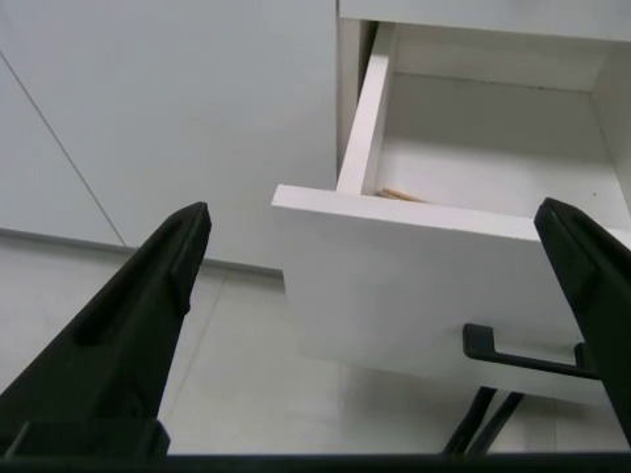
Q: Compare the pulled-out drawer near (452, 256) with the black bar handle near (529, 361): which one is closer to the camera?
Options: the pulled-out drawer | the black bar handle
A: the pulled-out drawer
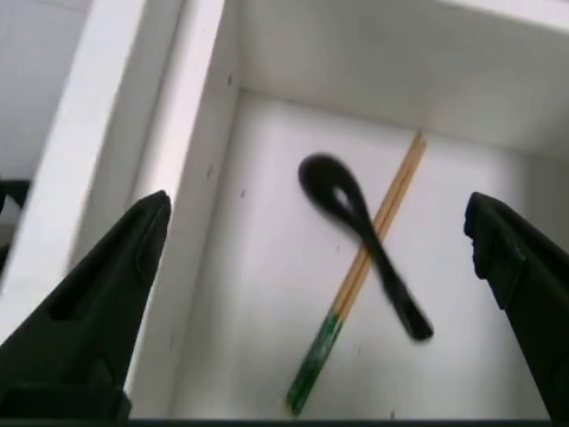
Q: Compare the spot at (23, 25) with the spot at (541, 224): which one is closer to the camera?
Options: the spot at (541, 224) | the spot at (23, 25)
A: the spot at (541, 224)
